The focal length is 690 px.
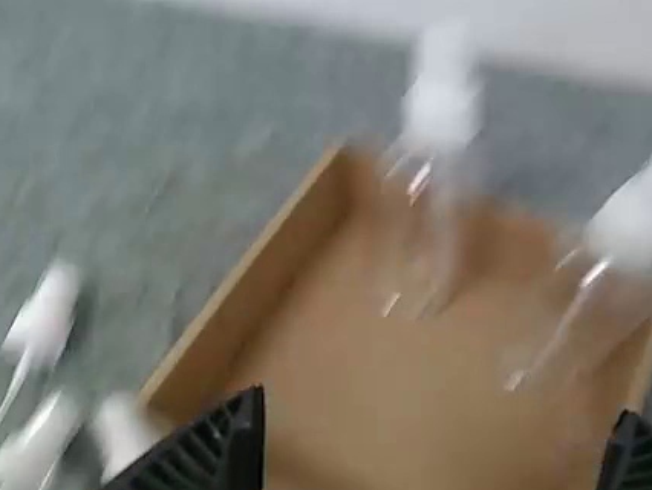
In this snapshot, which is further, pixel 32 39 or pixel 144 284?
pixel 32 39

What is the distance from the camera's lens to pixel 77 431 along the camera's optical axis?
0.29 m

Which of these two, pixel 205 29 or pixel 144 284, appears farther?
pixel 205 29

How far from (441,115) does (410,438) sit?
5.35 inches

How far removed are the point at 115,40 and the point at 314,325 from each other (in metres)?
0.23

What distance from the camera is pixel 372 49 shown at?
1.419ft

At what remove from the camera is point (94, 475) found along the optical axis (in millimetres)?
276

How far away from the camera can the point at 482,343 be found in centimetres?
31.3

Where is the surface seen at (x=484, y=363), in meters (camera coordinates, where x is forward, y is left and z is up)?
(0.307, -0.071, -0.053)

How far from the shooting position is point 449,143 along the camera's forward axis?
0.25 meters

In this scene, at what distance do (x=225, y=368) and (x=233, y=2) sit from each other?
10.37 inches

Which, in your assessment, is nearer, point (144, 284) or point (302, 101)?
point (144, 284)

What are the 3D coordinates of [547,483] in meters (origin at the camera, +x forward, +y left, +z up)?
(0.276, -0.090, -0.097)

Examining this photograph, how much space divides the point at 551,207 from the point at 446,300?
86 mm

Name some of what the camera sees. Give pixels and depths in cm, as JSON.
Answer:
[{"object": "cardboard box", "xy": [354, 408], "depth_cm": 29.4}]

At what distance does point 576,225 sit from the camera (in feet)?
1.16

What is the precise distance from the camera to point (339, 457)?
0.28 metres

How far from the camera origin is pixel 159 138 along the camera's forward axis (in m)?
0.38
